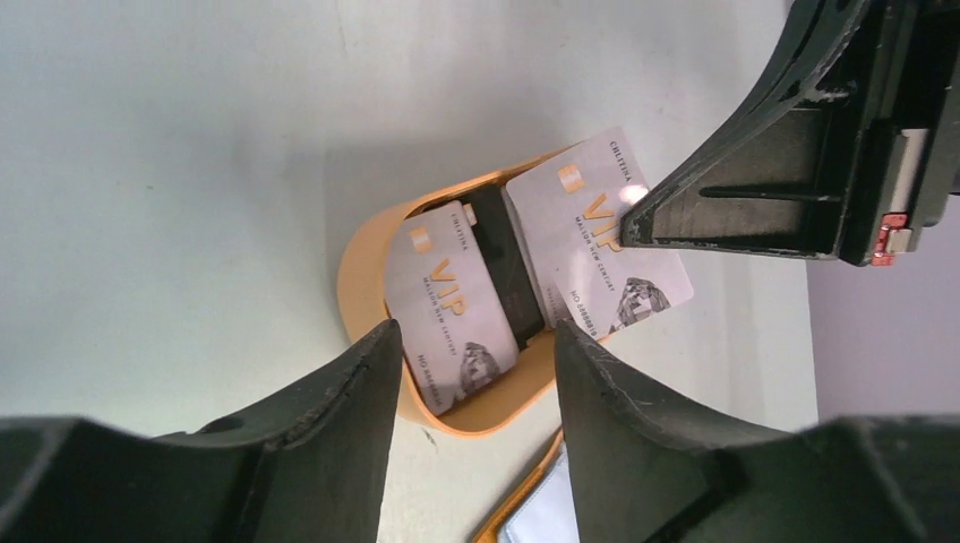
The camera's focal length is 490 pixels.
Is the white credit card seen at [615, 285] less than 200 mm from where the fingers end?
Yes.

